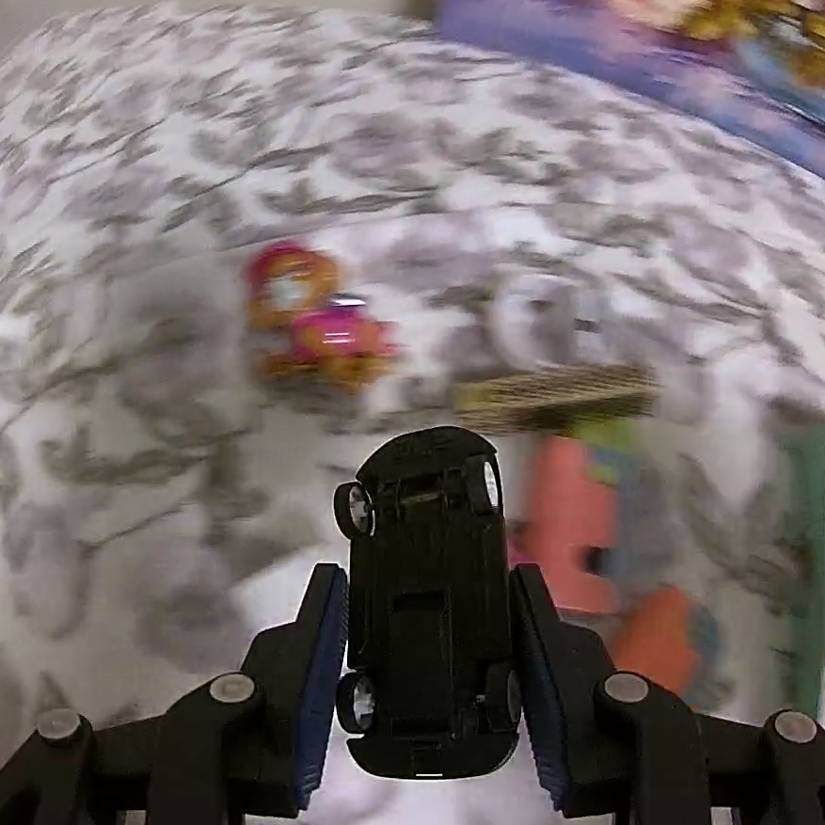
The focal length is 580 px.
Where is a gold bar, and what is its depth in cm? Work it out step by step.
Location: (555, 388)
Edge pixels: (456, 412), (657, 384)
Size in pixels = √((657 − 456)² + (412 − 384)²) = 203 px
Actual size ≈ 8.3 cm
Depth = focal length × actual size ÷ size in pixels = 580 × 8.3 ÷ 203 = 23.7 cm
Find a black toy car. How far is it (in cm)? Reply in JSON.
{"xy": [423, 594], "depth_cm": 10.7}
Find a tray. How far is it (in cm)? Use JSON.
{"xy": [823, 567], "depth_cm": 20.1}
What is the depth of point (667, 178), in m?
0.332
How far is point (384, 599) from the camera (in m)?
0.108
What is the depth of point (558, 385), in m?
0.229
